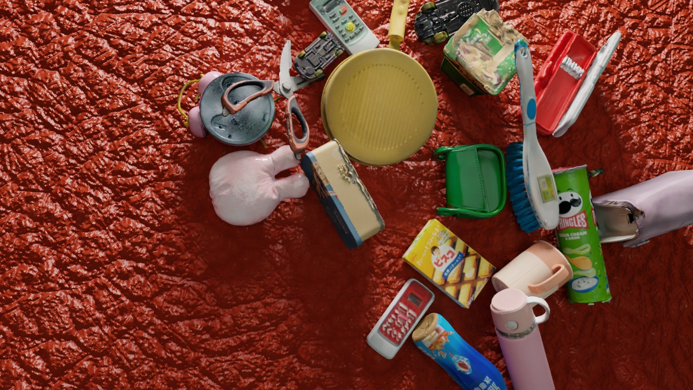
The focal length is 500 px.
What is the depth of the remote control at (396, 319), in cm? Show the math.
Opposite edges: (424, 285), (376, 351)
Actual span parallel to the image plane ≈ 13.8 cm
Apparent span = √((424 − 376)² + (351 − 285)²) = 82 px
Depth = focal length × actual span ÷ apparent span = 500 × 13.8 ÷ 82 = 84.1 cm
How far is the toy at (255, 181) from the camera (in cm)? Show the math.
Opposite edges: (213, 206), (299, 162)
Actual span parallel to the image plane ≈ 15.6 cm
Apparent span = √((299 − 213)² + (206 − 162)²) = 97 px
Depth = focal length × actual span ÷ apparent span = 500 × 15.6 ÷ 97 = 80.4 cm
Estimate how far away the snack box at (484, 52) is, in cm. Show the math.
Opposite edges: (512, 25), (457, 84)
Actual span parallel to the image plane ≈ 14.0 cm
Apparent span = √((512 − 457)² + (84 − 25)²) = 81 px
Depth = focal length × actual span ÷ apparent span = 500 × 14.0 ÷ 81 = 86.4 cm
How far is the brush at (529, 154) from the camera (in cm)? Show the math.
Opposite edges: (515, 44), (551, 230)
Actual span parallel to the image plane ≈ 31.4 cm
Apparent span = √((551 − 515)² + (230 − 44)²) = 189 px
Depth = focal length × actual span ÷ apparent span = 500 × 31.4 ÷ 189 = 83.1 cm
